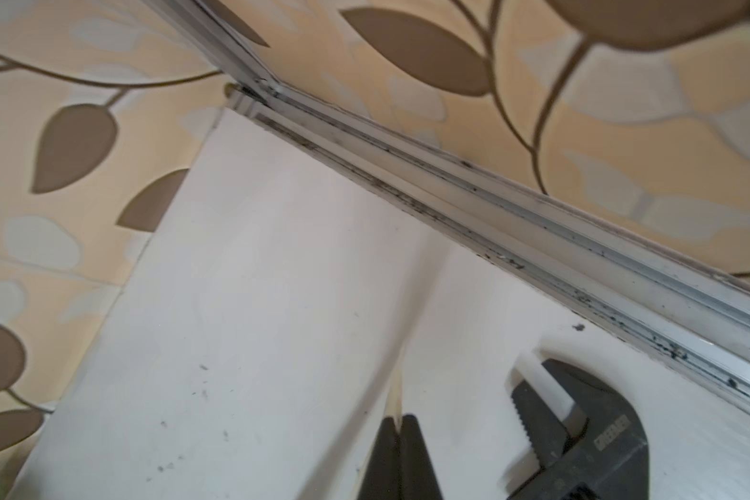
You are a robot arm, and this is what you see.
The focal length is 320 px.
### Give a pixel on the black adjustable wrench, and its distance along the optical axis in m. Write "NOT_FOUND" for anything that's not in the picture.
x=575, y=458, 0.167 meters

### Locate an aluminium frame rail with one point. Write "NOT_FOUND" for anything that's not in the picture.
x=575, y=250

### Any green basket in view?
no

